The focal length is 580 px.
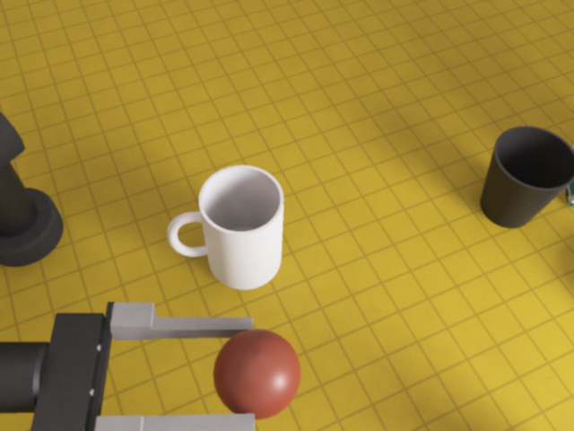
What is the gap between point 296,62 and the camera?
2.687ft

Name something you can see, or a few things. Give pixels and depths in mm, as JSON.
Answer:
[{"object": "cup", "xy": [530, 166], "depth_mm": 671}, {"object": "mug", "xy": [238, 211], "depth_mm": 631}, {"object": "ball", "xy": [256, 373], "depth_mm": 406}]

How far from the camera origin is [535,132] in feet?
2.096

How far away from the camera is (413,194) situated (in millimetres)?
696

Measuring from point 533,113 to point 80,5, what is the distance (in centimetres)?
67.8

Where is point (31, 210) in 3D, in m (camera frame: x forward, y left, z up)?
(0.606, 0.269, 0.005)

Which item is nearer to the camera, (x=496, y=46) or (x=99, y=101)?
(x=99, y=101)

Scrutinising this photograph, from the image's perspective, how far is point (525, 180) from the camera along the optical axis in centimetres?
68.6

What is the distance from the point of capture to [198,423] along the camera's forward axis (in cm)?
40.3

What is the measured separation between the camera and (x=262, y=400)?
16.01 inches

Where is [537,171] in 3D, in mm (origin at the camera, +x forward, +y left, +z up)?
(668, -291, 50)

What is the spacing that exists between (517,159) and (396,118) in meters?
0.167

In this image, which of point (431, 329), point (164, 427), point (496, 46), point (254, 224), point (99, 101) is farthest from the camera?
point (496, 46)

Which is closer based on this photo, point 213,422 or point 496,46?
point 213,422

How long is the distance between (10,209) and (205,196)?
19.7 centimetres

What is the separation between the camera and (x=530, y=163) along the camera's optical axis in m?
0.668

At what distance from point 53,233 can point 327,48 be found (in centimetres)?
46.2

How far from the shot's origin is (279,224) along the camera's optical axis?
0.556 m
